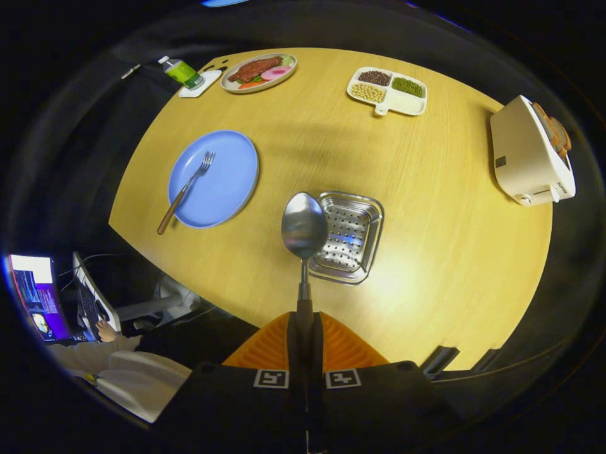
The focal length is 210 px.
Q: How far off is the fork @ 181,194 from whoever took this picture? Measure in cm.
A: about 33.3cm
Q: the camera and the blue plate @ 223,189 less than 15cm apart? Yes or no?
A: no
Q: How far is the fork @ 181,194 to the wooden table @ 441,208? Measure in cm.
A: about 44.6cm
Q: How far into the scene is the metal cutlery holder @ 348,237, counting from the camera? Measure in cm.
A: about 28.2cm
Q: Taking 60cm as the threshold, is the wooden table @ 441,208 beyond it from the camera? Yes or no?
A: no
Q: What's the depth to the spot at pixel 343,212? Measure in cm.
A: about 28.3cm
